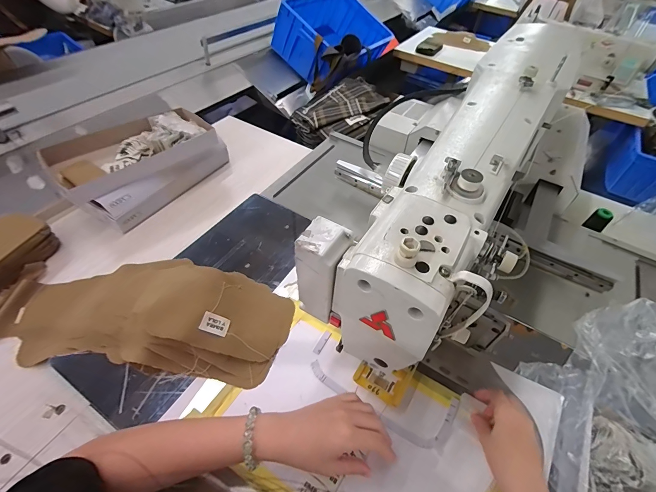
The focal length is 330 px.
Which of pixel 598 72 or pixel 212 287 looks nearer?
pixel 212 287

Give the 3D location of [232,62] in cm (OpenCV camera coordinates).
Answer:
(-40.6, -78.4, 139.5)

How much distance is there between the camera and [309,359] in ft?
1.60

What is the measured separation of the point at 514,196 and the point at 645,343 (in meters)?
0.41

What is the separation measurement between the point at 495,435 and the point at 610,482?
15.3 cm

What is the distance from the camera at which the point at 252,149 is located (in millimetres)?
858

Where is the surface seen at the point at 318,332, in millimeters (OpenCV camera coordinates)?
(-14, 137, 514)

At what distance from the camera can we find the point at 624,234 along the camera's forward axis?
884 millimetres

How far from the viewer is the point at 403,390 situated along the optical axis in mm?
439

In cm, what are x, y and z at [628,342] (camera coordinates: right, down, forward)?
(37.0, 11.9, 39.7)

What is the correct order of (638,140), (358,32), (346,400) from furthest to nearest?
(358,32) → (638,140) → (346,400)

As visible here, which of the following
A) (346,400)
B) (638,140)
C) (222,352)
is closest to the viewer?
(346,400)

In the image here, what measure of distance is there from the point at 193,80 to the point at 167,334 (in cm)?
115.0

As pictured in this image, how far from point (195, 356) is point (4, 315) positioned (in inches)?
12.74

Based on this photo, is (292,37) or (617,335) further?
(292,37)

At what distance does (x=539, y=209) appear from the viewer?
0.65 meters

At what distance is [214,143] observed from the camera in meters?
0.75

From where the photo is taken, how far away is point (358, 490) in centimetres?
38.7

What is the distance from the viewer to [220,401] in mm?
445

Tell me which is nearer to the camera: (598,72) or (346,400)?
(346,400)

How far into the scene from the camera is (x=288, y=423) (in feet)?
1.19

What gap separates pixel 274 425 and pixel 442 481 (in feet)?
0.73

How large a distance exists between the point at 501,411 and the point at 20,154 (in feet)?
3.91
